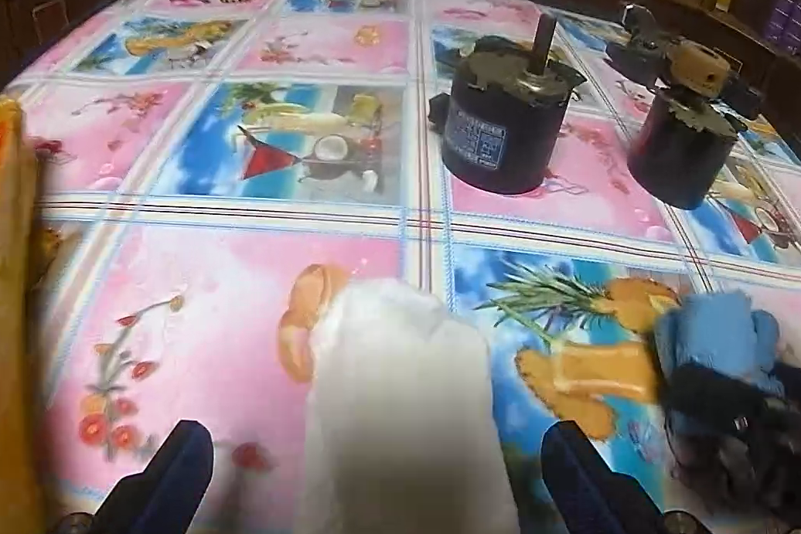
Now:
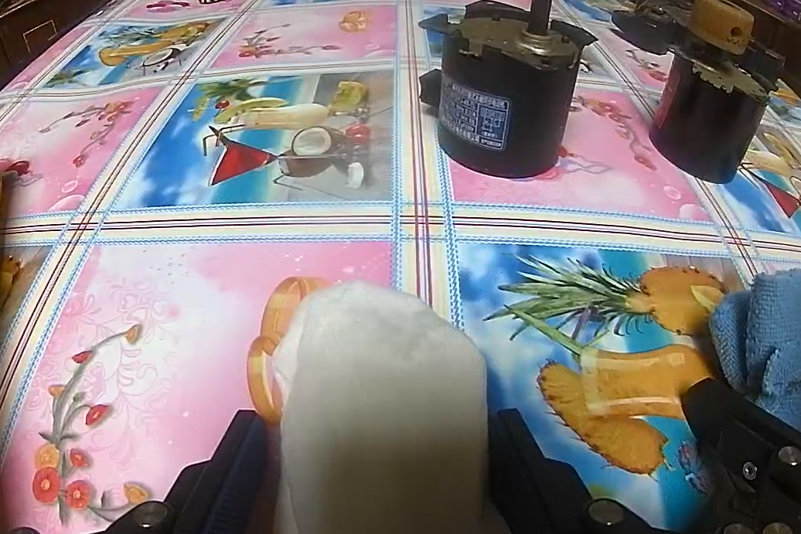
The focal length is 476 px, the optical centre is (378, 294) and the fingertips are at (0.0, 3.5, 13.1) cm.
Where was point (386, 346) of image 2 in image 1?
[410, 332]
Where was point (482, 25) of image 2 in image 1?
[488, 60]
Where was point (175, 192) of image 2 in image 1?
[208, 183]
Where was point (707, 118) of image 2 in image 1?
[679, 152]
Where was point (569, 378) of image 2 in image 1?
[540, 360]
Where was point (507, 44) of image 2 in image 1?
[508, 81]
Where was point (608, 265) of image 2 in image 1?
[578, 273]
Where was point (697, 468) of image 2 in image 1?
[645, 441]
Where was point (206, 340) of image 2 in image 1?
[241, 312]
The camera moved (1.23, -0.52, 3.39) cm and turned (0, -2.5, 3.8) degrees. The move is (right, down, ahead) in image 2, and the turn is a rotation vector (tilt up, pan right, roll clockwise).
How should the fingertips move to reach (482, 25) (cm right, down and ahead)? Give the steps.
In image 1: (488, 60)
Lens distortion: too large to triangulate
Depth by eye ≈ 17.4 cm
Right of the camera ≈ 4.4 cm
Down from the camera ≈ -11.3 cm
From the fingertips = (right, down, depth) − fingertips = (4.4, -11.3, 17.4) − (0.0, 3.5, 13.1) = (4.4, -14.8, 4.3) cm
Would the fingertips close on that exact spot? no
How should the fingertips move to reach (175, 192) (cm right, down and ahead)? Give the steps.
In image 1: (208, 183)
Lens distortion: too large to triangulate
Depth by eye ≈ 20.0 cm
Right of the camera ≈ -9.3 cm
Down from the camera ≈ -4.7 cm
From the fingertips = (right, down, depth) − fingertips = (-9.3, -4.7, 20.0) − (0.0, 3.5, 13.1) = (-9.3, -8.2, 6.9) cm
Would the fingertips close on that exact spot? no
